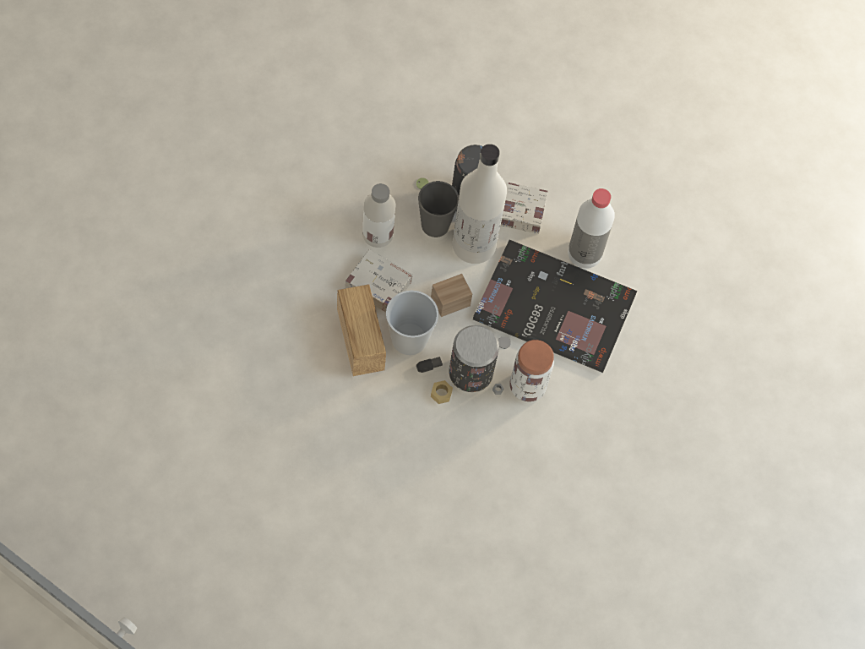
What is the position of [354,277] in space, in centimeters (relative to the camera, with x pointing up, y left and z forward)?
(7.9, 13.1, 282.5)

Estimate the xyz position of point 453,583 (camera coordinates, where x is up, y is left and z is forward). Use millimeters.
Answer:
(-406, -32, 2632)

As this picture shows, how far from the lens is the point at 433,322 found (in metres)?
2.75

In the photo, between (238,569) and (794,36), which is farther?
(794,36)

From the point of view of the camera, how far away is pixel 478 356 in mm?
2686

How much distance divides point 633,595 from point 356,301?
65.0 centimetres

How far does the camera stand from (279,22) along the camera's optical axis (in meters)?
3.08

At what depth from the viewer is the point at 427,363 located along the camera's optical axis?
278.0 cm

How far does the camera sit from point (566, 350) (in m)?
2.81

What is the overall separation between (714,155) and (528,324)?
0.49m

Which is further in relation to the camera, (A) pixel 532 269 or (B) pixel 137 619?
(A) pixel 532 269

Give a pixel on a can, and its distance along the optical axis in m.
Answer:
(473, 358), 2.683 m

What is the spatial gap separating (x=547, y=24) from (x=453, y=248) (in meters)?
0.51

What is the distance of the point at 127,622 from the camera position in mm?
2256

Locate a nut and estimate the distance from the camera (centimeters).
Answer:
(443, 386), 276.8 centimeters

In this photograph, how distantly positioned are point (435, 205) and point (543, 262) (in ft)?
0.69

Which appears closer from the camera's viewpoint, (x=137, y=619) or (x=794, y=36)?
(x=137, y=619)

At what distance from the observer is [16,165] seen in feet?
9.56

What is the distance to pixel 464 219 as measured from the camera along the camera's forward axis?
9.084ft
